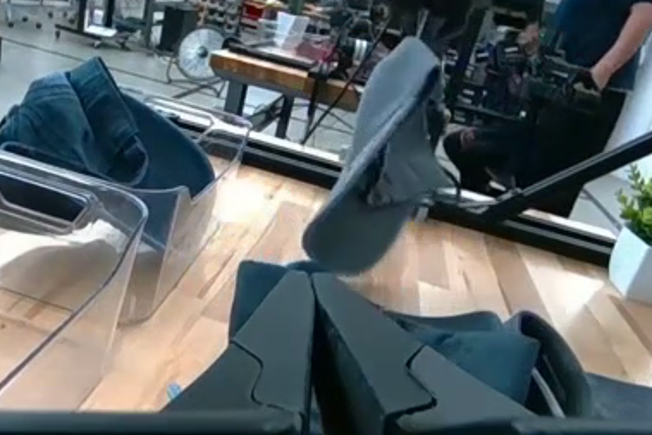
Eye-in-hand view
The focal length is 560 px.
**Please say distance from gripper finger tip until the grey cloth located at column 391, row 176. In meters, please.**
0.329m.

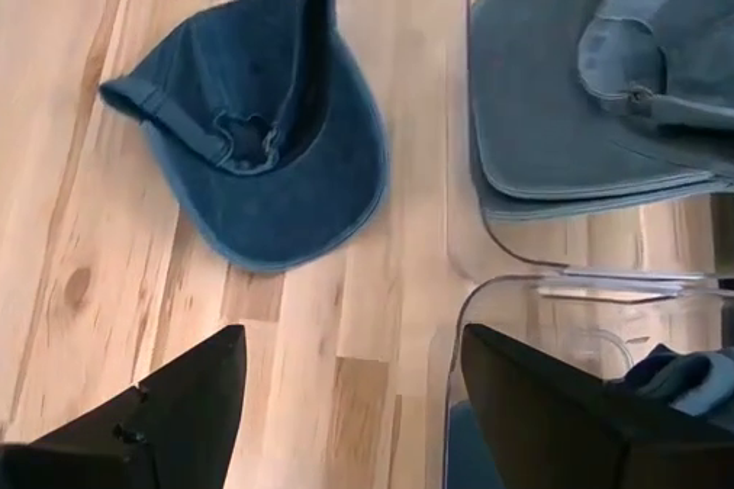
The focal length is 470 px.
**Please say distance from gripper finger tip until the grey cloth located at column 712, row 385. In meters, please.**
0.196m.

